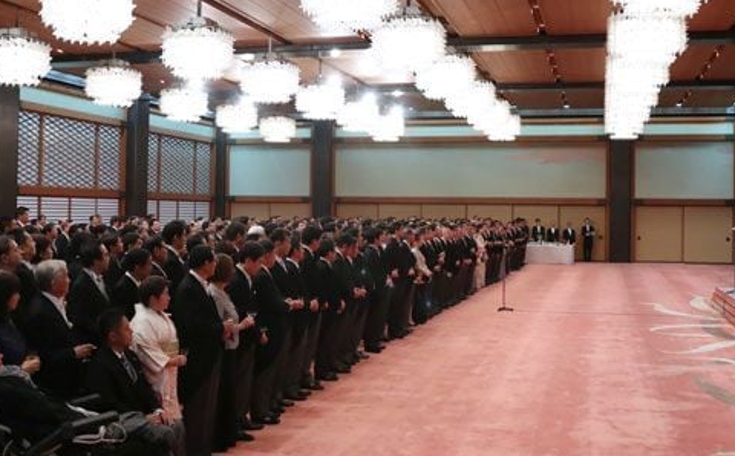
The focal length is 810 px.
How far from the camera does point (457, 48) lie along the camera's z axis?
13.2 m

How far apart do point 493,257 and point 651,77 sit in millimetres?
8155

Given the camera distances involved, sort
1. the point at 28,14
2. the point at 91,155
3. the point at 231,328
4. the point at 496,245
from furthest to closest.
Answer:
the point at 91,155, the point at 496,245, the point at 28,14, the point at 231,328

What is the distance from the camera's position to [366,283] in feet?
27.2

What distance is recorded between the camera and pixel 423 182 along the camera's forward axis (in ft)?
85.9

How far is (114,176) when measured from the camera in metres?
20.7

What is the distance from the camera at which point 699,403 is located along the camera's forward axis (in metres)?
6.71

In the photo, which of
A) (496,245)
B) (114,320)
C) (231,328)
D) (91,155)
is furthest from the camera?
(91,155)

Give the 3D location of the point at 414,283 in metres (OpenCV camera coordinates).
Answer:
(0.60, 0.71, 10.43)

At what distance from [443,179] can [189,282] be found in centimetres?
2130

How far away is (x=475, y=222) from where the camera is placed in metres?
17.9

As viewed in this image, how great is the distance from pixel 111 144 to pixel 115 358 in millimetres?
17448

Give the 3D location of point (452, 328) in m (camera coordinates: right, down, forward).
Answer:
(1.13, 1.32, 10.81)

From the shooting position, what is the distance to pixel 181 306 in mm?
5058

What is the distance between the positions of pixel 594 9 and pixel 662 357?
5.13 meters

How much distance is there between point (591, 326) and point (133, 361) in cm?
782

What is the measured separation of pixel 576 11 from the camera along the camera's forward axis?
11.4 m

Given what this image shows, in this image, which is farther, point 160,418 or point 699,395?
point 699,395

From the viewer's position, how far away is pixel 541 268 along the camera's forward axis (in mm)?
21614

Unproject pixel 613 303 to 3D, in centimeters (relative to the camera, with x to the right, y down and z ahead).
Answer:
(412, 126, 1358)

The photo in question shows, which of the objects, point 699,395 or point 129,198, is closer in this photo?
point 699,395

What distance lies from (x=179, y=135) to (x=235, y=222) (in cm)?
1488

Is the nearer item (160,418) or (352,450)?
(160,418)
